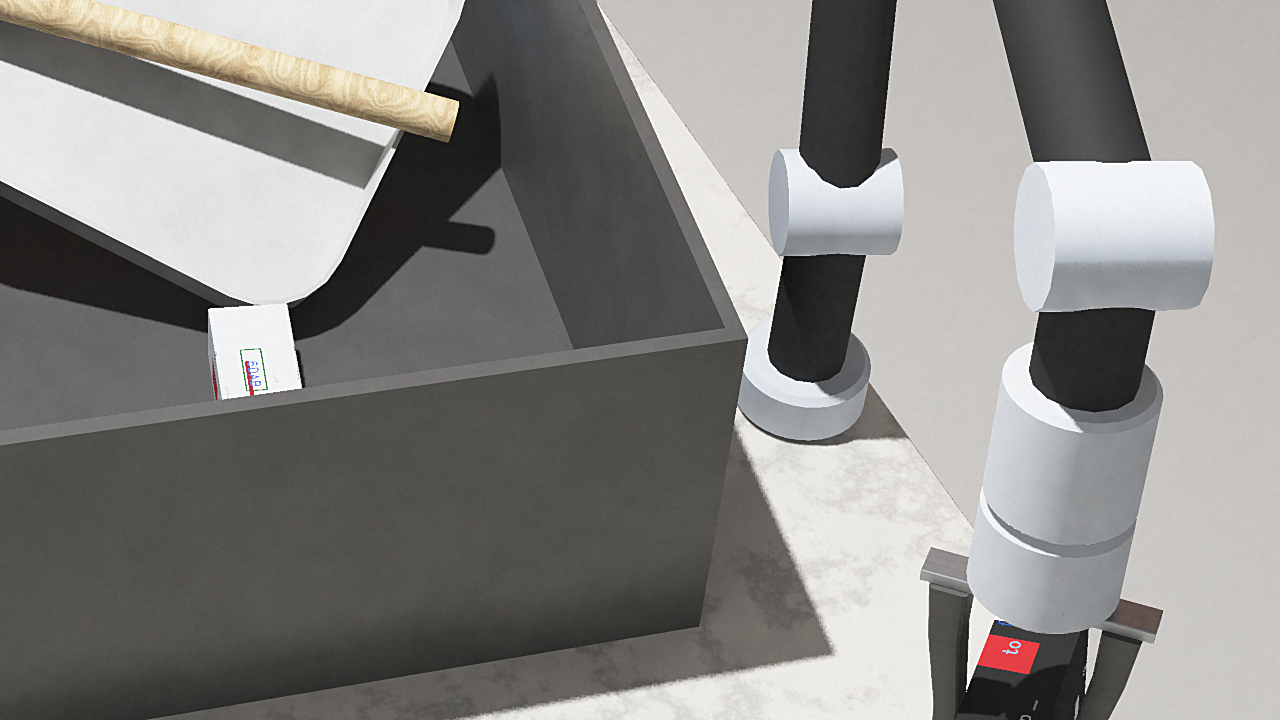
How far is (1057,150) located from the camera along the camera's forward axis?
1254 millimetres

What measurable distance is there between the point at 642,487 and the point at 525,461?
0.07 m

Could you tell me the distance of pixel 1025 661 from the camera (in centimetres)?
142.3

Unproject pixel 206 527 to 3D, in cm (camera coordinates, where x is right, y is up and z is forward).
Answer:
(-21.2, -8.2, 154.7)

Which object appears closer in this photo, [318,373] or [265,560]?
[265,560]

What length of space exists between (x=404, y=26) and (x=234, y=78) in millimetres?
127

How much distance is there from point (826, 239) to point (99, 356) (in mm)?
428

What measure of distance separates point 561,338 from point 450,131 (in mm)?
139

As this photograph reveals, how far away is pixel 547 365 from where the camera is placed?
5.047ft

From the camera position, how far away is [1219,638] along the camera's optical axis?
9.878 ft

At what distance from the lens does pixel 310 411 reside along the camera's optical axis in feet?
4.96

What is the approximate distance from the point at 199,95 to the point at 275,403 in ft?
1.33

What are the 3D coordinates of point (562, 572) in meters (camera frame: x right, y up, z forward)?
(-0.041, -0.111, 1.652)

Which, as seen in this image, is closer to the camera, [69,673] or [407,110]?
[69,673]

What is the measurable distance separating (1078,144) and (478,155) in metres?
0.78

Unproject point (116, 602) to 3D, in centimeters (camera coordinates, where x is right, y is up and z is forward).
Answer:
(-26.0, -12.0, 156.6)

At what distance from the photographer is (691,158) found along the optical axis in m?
2.00

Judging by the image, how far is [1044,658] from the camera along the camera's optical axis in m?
1.43

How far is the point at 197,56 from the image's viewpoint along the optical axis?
71.30 inches

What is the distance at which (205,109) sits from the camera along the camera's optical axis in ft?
6.09

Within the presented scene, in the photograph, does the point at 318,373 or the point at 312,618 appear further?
the point at 318,373
